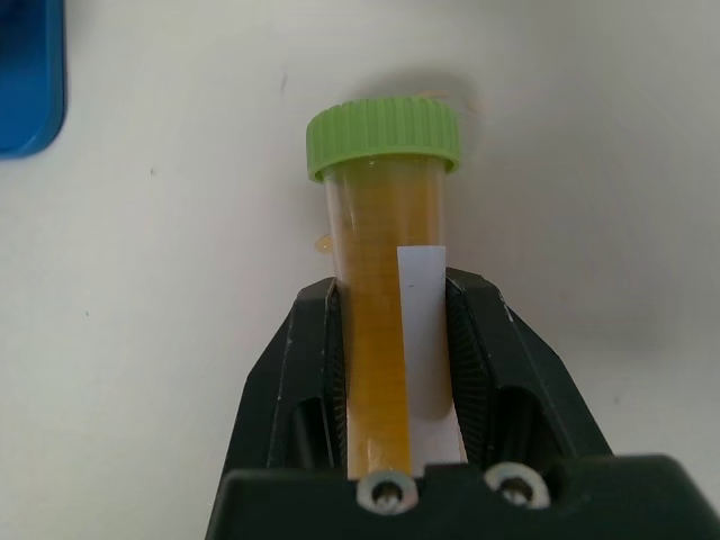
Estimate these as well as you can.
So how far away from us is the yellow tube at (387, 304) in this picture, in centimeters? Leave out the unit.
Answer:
8.6
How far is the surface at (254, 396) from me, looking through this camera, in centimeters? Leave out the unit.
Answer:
6.6
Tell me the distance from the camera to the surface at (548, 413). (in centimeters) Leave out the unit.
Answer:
6.1
